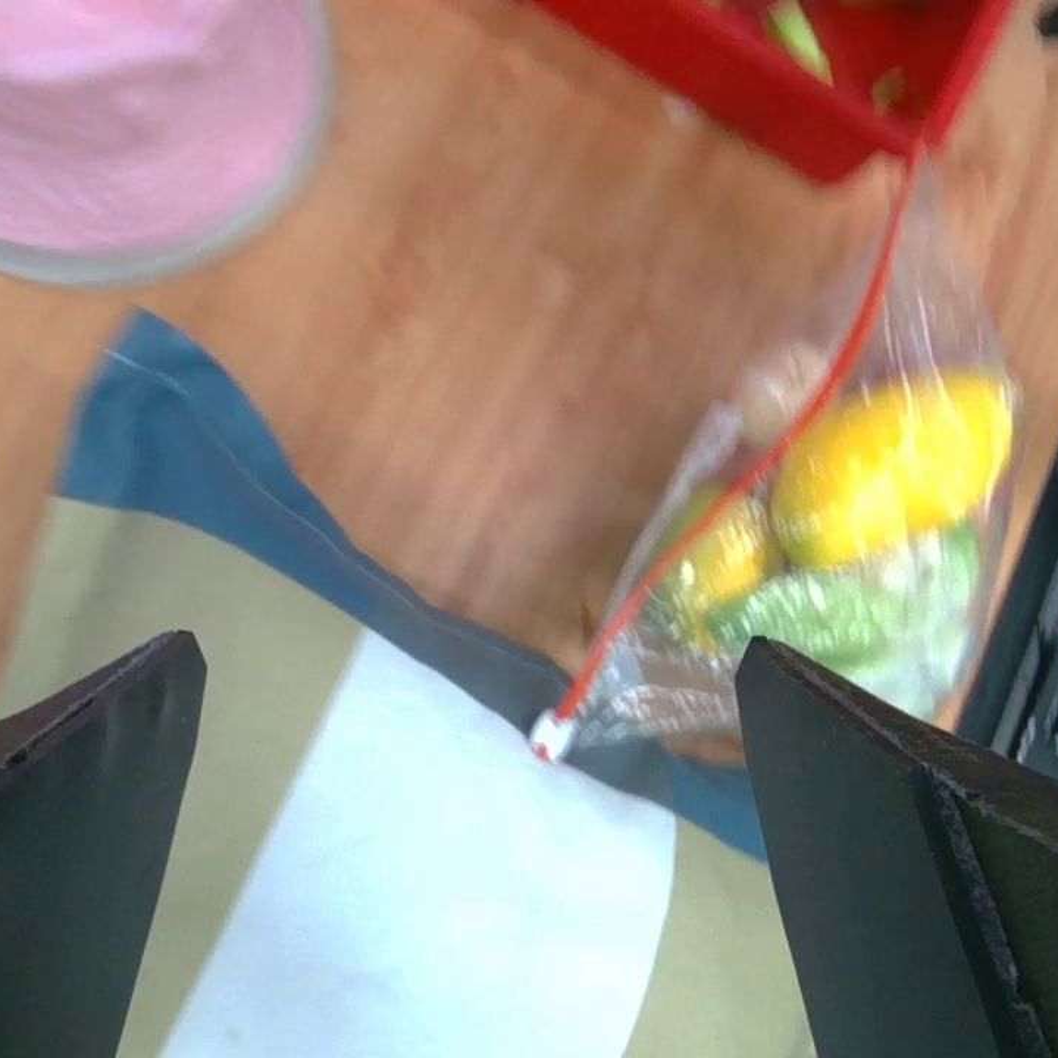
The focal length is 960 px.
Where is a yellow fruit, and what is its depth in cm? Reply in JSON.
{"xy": [895, 465], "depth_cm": 36.3}
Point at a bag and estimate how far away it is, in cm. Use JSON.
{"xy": [817, 545], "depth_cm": 36.8}
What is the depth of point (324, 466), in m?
0.47
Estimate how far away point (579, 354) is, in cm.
49.7
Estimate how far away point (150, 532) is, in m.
0.34
